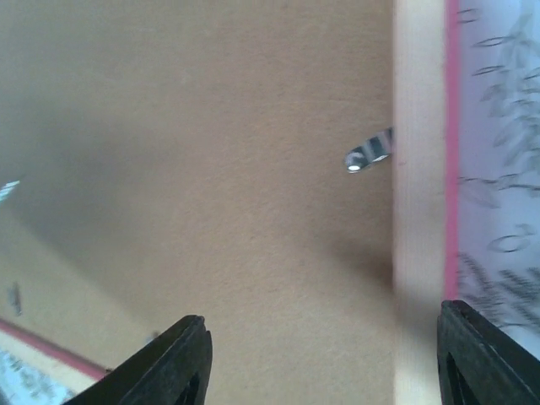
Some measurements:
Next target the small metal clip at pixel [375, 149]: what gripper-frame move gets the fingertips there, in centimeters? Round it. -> Right by 2 cm / up by 4 cm / forward by 5 cm
